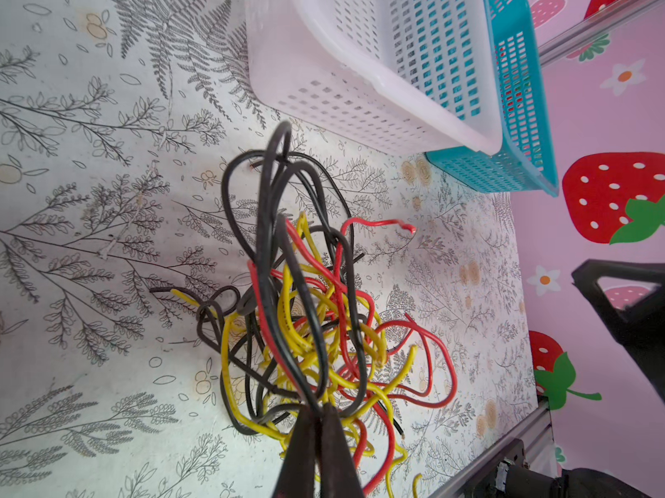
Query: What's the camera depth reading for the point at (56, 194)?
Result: approximately 5.4 inches
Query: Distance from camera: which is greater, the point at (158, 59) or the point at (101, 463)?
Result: the point at (158, 59)
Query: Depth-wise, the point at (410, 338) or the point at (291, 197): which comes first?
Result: the point at (291, 197)
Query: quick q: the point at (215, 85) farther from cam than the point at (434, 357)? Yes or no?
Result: no
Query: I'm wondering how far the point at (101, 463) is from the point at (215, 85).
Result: approximately 8.9 inches
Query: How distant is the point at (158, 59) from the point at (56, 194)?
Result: approximately 4.1 inches
